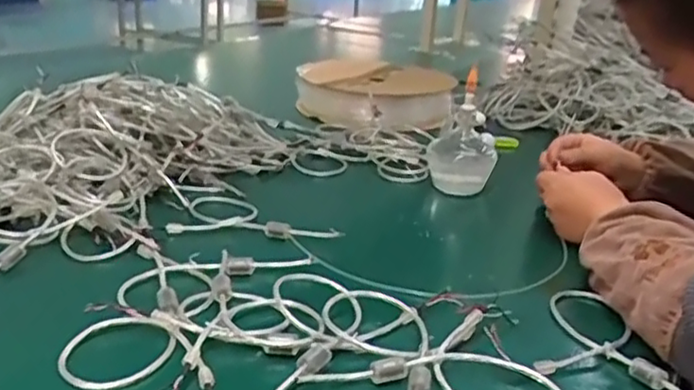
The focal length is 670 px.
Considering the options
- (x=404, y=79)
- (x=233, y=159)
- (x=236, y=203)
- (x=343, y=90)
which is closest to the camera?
(x=236, y=203)

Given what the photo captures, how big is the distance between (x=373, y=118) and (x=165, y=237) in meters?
0.506

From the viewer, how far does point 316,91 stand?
114.1 cm

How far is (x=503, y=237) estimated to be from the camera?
929 millimetres

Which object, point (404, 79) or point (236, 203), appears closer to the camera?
point (236, 203)

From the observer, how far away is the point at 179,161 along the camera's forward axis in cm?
84.2

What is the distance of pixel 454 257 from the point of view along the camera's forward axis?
0.909 m

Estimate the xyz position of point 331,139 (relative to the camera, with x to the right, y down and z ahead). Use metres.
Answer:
(-0.023, -0.080, 0.973)

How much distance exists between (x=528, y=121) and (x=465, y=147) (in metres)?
0.402

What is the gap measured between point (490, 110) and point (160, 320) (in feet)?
2.662

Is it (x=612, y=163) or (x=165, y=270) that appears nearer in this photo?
(x=165, y=270)

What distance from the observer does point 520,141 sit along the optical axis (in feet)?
3.687

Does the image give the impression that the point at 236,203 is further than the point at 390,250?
No

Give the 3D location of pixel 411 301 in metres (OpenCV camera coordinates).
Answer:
(0.059, 0.096, 0.605)

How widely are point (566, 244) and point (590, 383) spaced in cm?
25.4

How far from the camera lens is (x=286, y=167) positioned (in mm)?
897

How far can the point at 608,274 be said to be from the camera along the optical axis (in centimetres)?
59.6

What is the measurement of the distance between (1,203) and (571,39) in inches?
45.72

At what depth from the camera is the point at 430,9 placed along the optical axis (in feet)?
5.580

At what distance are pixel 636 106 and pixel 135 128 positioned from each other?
945mm

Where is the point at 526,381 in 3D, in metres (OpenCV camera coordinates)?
(0.133, 0.138, 0.498)

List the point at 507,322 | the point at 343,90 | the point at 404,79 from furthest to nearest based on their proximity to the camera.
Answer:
the point at 404,79 → the point at 343,90 → the point at 507,322

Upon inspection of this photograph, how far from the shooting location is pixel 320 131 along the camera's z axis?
103.1 cm
